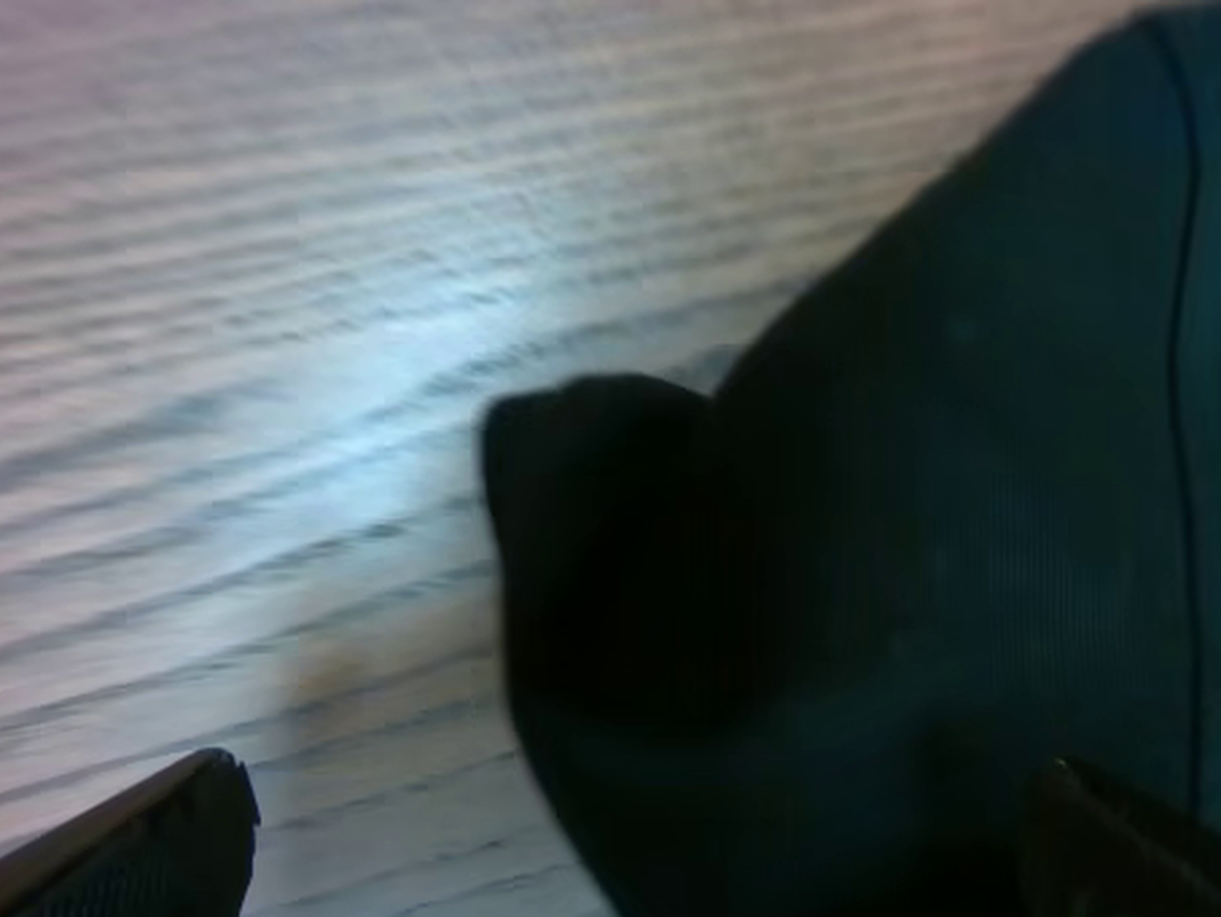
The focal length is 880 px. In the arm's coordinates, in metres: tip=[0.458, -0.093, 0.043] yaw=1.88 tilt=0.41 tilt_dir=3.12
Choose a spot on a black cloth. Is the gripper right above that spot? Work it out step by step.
Black cloth: at (1063, 509)
Where the gripper would land: (596, 689)
Gap right in the picture ~ 0.074 m
Gap up in the picture ~ 0.029 m
Picture right, in the arm's axes = (cos(yaw), sin(yaw)) = (cos(1.88), sin(1.88)) = (-0.304, 0.953)
Picture up, in the arm's axes = (-sin(yaw), cos(yaw)) = (-0.953, -0.304)
Move = gap right * picture right + gap up * picture up = 0.074 * (-0.304, 0.953) + 0.029 * (-0.953, -0.304) = (-0.050, 0.062) m
New position = tip + move = (0.458, -0.093) + (-0.050, 0.062) = (0.408, -0.031) m
Distance to move = sqrt((-0.050)**2 + 0.062**2) = 0.080 m
Lined up (within 0.02 m)? 0.080 >= 0.02, so no
